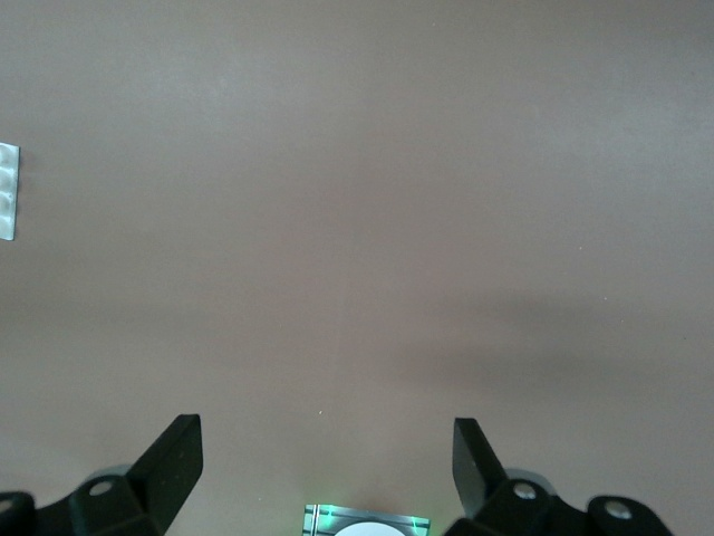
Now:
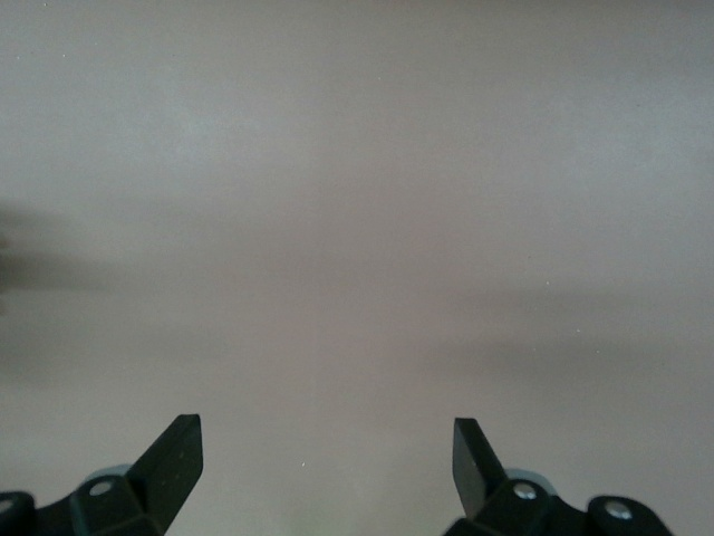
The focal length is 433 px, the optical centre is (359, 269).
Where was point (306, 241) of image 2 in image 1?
[343, 186]
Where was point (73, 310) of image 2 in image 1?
[101, 239]
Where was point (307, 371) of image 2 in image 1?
[332, 318]
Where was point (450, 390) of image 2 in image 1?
[472, 347]
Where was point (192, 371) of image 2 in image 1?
[217, 310]
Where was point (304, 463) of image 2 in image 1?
[320, 410]
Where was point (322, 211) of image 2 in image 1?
[363, 156]
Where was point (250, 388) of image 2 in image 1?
[274, 331]
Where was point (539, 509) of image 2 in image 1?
on the gripper
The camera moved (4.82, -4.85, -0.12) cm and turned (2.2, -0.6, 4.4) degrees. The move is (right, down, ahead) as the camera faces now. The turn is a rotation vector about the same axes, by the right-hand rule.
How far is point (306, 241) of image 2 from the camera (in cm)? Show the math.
In image 1: (343, 186)
Lens distortion: small
With the camera's turn undone = (343, 186) rotated by (-2.2, 0.6, -4.4) degrees = (342, 204)
Disparity in y = 204 - 241 = -37 px
Pixels from centre = 204 - 269 = -65 px
Depth = (focal length × move down - pixels from centre × move ahead) / disparity = (433 × (-4.85) - (-65) × (-0.12)) / (-37) = (-2100.05 - 7.8) / (-37) = -2107.85 / (-37) = 57.0 cm
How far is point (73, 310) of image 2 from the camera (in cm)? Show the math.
In image 1: (101, 239)
Lens distortion: small
With the camera's turn undone = (101, 239) rotated by (-2.2, 0.6, -4.4) degrees = (106, 275)
Disparity in y = 275 - 310 = -35 px
Pixels from centre = 275 - 269 = 6 px
Depth = (focal length × move down - pixels from centre × move ahead) / disparity = (433 × (-4.85) - 6 × (-0.12)) / (-35) = (-2100.05 - (-0.72)) / (-35) = -2099.33 / (-35) = 60.0 cm
